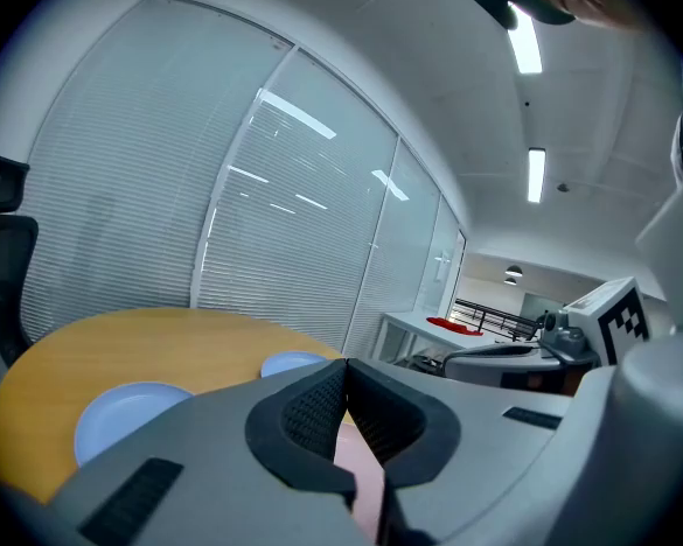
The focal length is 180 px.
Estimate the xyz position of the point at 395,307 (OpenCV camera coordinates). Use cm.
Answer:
(63.8, 41.0, 202.8)

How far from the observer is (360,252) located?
56.48 inches

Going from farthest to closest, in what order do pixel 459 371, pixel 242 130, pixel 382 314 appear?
pixel 382 314, pixel 242 130, pixel 459 371

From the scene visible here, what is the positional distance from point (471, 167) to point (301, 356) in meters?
4.292

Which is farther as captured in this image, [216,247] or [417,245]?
[417,245]

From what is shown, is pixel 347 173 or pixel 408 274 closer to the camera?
pixel 347 173

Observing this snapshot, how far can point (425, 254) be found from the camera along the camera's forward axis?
232.2cm

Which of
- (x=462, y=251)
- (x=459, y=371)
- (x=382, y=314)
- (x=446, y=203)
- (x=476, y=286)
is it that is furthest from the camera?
(x=476, y=286)

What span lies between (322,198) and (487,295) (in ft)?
18.205

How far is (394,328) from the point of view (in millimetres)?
2119

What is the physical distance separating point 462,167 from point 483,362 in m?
4.186

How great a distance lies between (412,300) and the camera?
2325 millimetres

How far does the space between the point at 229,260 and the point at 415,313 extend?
7.240ft

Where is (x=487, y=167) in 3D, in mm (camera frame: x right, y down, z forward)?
(2841, -2094, 2566)

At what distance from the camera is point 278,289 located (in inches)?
40.71

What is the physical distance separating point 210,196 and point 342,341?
1424 millimetres

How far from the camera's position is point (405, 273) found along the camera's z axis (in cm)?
202.8

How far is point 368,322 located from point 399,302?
582 millimetres

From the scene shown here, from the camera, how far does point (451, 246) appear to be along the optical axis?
3.089 metres

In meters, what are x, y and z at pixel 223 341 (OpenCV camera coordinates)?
(-0.405, 0.233, 0.521)

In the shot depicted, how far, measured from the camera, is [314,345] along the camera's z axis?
2.310 ft

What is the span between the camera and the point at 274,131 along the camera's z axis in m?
0.807

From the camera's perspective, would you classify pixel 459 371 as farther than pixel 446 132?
No
